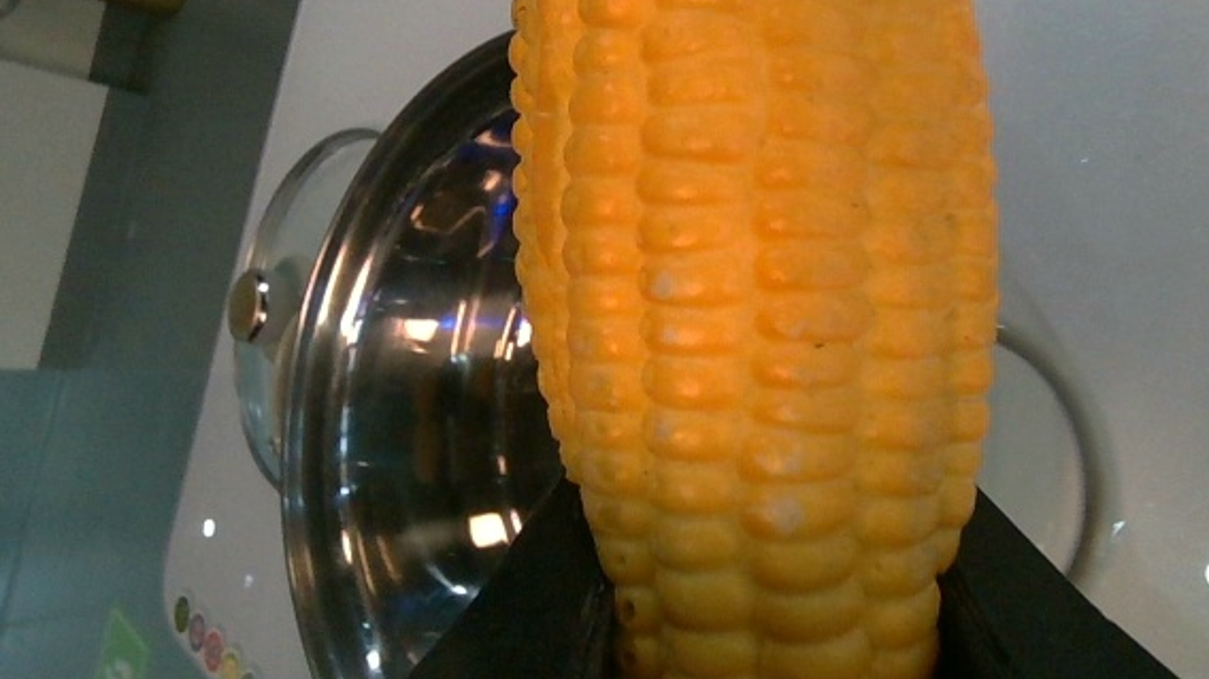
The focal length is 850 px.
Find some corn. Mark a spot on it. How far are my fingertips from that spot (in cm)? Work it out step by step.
Where the fingertips would meet: at (748, 415), depth ~ 10.0 cm
Corn: at (756, 196), depth ~ 6.6 cm
Ahead = object depth - fingertip depth = 6.6 - 10.0 = -3.4 cm
Right of the fingertips ~ -0.2 cm
Down from the fingertips ~ -2.5 cm
Total distance = sqrt(ahead**2 + right**2 + down**2) = sqrt((-3.4)**2 + (-0.2)**2 + (-2.5)**2) = 4.2 cm
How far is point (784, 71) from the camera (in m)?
0.067
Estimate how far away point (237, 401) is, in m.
0.624
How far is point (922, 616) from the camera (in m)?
0.069
